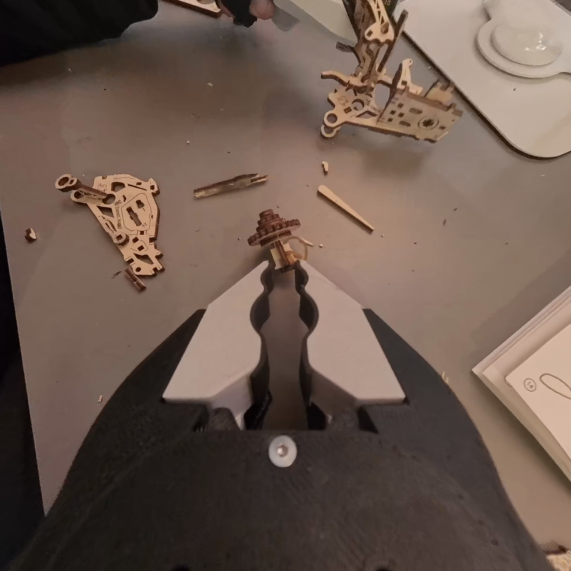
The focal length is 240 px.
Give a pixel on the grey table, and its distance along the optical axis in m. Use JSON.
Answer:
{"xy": [432, 247], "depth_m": 0.173}

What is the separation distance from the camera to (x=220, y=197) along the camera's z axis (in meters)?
0.185

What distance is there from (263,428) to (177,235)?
14.1cm

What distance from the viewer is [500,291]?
0.537ft

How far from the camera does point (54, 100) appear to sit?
213mm

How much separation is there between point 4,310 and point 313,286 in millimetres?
202

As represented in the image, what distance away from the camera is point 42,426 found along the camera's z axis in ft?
0.447

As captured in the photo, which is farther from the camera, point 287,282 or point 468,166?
point 468,166

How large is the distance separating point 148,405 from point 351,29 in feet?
0.819

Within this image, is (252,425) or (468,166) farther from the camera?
(468,166)

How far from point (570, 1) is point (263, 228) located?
17.46 inches

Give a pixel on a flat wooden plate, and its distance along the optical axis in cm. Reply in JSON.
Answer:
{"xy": [123, 216], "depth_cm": 17.4}

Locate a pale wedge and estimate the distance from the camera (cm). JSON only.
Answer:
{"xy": [344, 207], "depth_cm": 17.8}

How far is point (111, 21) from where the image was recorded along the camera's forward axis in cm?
22.1

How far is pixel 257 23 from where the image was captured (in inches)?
9.78

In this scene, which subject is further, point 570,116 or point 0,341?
point 570,116

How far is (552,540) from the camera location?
0.123m

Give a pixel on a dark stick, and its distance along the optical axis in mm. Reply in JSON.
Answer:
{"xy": [230, 185], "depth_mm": 181}

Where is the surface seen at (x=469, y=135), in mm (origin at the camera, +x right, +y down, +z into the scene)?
(157, -129, 205)

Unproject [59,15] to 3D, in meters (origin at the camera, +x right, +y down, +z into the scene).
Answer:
(-0.196, -0.234, 0.208)

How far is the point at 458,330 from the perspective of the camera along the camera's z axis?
155 mm
